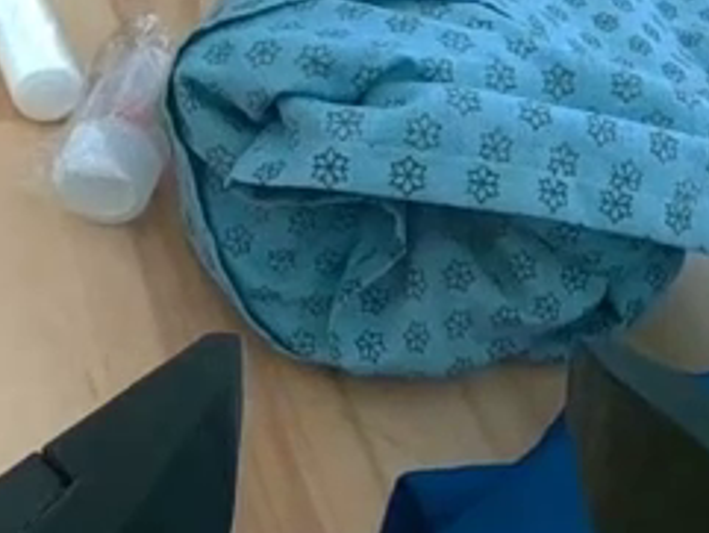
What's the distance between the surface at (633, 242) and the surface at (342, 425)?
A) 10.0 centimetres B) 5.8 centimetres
A
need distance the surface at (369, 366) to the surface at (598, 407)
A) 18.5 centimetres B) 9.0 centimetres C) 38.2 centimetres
A
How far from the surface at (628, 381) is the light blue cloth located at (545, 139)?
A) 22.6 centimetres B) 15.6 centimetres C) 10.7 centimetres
B
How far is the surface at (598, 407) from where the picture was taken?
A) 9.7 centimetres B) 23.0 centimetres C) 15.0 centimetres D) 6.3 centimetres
A
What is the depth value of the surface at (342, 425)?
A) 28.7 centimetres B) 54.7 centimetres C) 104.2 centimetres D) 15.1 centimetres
A
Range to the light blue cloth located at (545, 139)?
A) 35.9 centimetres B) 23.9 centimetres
B
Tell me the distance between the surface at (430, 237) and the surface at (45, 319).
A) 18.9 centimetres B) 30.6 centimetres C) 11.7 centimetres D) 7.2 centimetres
C
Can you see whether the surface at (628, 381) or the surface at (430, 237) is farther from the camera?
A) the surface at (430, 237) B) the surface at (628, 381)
A
